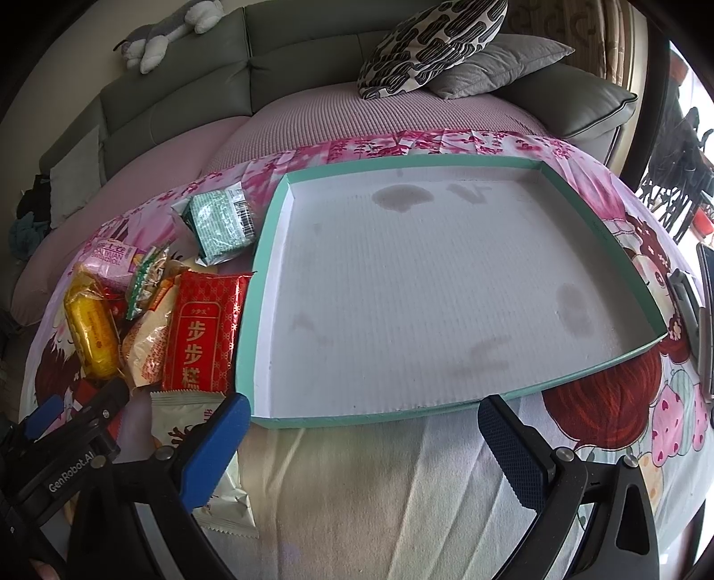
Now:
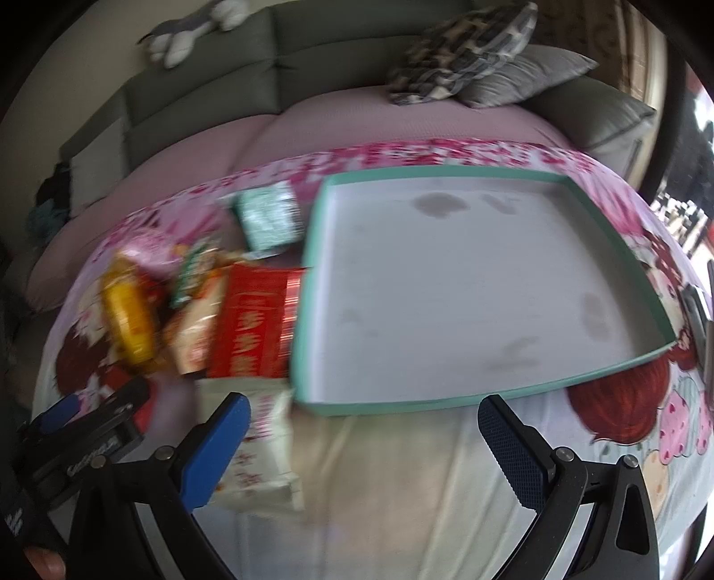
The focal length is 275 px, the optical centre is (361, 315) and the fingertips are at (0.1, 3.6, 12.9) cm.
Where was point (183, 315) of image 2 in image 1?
[138, 327]
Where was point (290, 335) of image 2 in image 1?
[233, 345]
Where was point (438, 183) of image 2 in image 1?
[402, 175]
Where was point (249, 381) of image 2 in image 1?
[195, 394]
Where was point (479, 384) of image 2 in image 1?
[443, 392]
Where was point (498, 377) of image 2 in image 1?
[465, 383]
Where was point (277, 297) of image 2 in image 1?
[221, 306]
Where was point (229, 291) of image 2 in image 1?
[178, 300]
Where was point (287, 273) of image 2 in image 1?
[233, 279]
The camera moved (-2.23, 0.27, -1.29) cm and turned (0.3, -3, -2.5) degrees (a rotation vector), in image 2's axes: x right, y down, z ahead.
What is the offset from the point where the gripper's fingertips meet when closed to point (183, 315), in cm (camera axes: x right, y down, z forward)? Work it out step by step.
Match in image 1: (138, 327)
Lens distortion: too large to triangulate
Estimated depth ≈ 16.1 cm
Right of the camera ≈ -12.3 cm
Down from the camera ≈ 0.0 cm
Offset = (right, down, depth) - fingertips = (-12.3, 0.0, 16.1) - (0.1, 3.6, 12.9) = (-12.4, -3.6, 3.2) cm
Between the fingers? no
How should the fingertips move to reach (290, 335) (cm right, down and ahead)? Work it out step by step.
Match in image 1: (233, 345)
Lens distortion: too large to triangulate
Estimated depth ≈ 16.0 cm
Right of the camera ≈ -4.3 cm
Down from the camera ≈ 1.2 cm
Offset = (right, down, depth) - fingertips = (-4.3, 1.2, 16.0) - (0.1, 3.6, 12.9) = (-4.4, -2.4, 3.1) cm
Between the fingers? no
